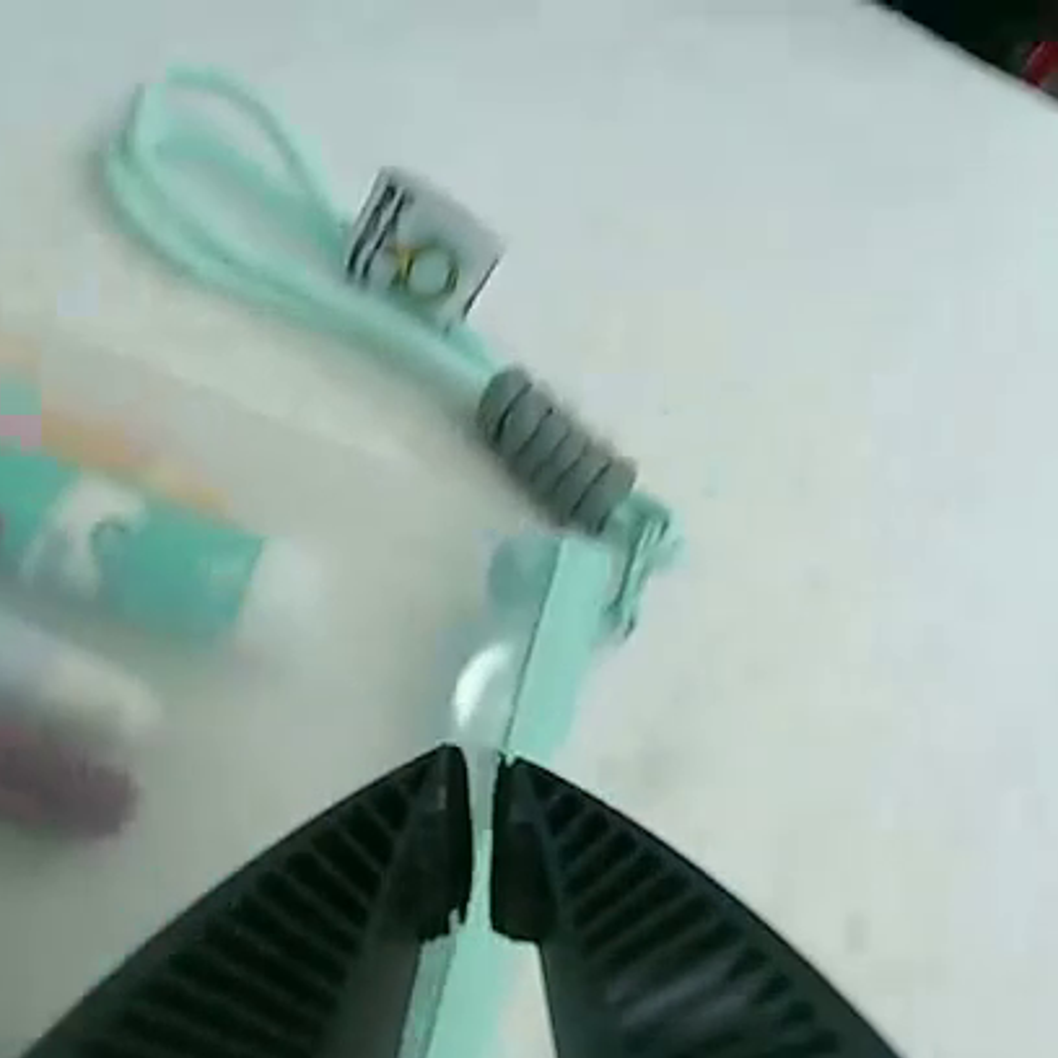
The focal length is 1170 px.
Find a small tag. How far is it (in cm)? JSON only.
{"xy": [421, 247], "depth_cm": 25.5}
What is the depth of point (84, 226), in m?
0.241
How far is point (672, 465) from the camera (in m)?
0.274
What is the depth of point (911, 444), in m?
0.311
